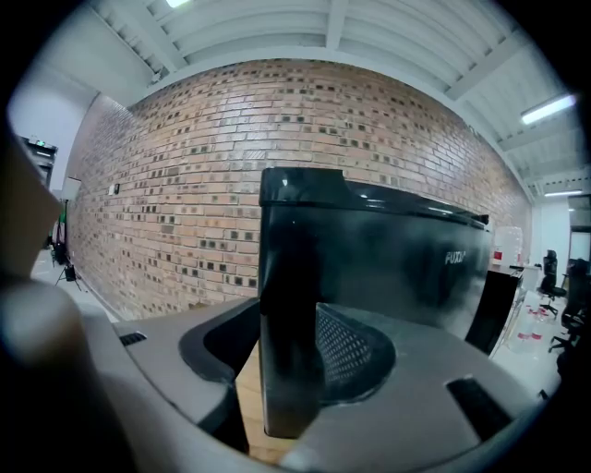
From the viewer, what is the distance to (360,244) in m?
0.102

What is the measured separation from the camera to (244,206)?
0.689 metres

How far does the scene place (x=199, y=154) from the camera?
0.686 m

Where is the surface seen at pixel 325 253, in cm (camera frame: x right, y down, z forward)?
(2.5, 1.8, 10.1)

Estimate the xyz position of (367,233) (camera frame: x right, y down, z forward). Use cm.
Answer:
(5.9, 0.3, 10.2)

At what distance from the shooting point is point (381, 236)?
103 millimetres

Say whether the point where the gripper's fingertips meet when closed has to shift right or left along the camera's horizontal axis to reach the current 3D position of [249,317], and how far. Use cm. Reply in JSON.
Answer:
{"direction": "left", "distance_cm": 2.2}

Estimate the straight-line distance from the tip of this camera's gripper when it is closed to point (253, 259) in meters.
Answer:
0.627

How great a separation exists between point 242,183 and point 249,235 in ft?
0.897

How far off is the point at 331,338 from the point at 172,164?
44.55 inches

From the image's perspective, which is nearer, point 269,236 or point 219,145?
point 269,236

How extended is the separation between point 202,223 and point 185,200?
0.194m

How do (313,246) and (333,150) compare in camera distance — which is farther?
(333,150)

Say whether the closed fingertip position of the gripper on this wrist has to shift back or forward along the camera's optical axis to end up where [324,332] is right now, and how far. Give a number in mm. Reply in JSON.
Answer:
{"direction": "back", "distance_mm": 26}

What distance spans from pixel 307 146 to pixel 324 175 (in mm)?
703

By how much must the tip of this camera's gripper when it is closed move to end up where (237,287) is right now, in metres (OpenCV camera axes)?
(-0.292, 0.263, 0.595)

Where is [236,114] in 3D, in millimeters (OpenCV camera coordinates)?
(-341, -711, 674)

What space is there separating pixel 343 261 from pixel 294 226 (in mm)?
47

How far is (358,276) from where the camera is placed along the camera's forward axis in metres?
0.104

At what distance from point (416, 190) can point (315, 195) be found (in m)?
0.950

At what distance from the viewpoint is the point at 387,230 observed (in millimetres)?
103

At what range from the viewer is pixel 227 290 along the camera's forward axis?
70.3 cm

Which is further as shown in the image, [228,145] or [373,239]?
[228,145]

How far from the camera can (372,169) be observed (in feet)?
2.194

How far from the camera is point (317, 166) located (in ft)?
2.220
